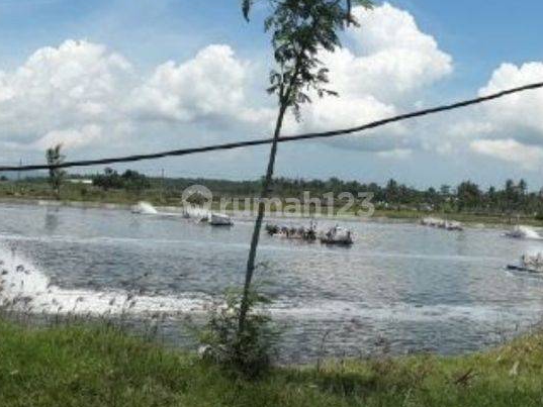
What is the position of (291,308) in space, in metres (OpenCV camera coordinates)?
(0.91, 4.76, 40.40)

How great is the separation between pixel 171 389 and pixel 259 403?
893mm

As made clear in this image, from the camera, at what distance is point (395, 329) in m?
35.4

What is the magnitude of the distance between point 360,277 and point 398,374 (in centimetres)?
5097

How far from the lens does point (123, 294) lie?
40047 mm

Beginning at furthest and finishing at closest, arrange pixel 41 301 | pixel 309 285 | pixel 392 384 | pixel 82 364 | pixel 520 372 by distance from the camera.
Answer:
pixel 309 285
pixel 41 301
pixel 520 372
pixel 392 384
pixel 82 364

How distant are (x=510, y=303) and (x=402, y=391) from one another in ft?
140

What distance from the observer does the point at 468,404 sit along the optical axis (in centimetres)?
952

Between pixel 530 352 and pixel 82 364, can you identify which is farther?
pixel 530 352

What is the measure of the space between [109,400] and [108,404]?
6cm

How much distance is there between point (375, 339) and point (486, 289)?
2889 centimetres

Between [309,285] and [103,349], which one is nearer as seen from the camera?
[103,349]

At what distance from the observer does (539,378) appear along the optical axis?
1203cm

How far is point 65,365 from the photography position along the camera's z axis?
354 inches

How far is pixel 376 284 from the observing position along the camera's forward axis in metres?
57.9

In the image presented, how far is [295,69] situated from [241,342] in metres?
3.23

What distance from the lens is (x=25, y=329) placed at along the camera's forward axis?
11084mm

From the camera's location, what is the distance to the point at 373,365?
12.5m

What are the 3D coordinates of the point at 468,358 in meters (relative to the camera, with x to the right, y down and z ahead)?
(3.39, 2.66, 15.34)

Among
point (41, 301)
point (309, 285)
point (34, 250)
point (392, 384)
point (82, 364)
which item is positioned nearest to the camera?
point (82, 364)

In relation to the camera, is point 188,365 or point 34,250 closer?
point 188,365

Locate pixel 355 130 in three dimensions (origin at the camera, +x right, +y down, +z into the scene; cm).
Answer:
(93, -81, 992)

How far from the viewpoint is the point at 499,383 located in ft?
37.4
